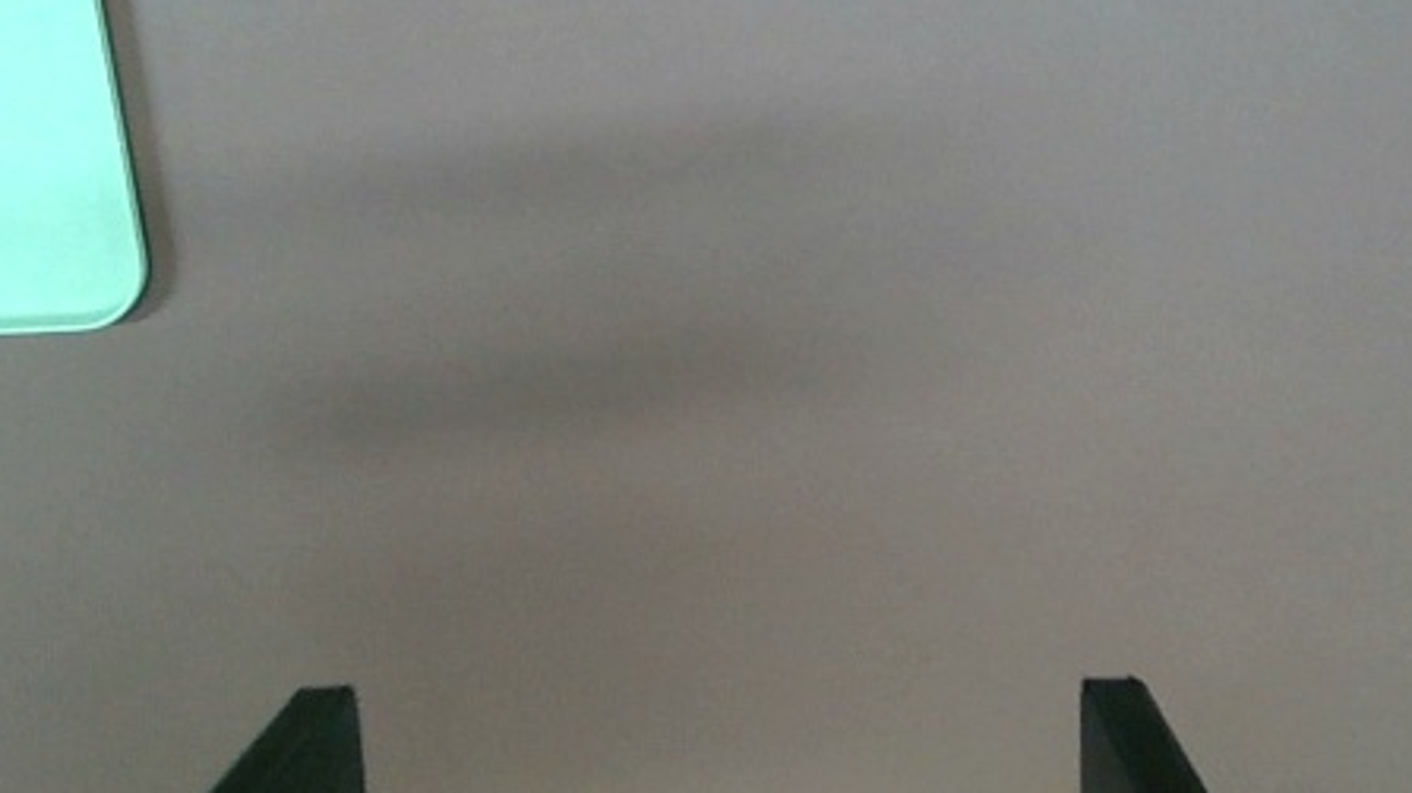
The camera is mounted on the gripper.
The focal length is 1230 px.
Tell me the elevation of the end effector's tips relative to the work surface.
42.4 centimetres.
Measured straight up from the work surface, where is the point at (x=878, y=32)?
0.0 centimetres.
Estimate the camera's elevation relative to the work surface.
56.9 centimetres.
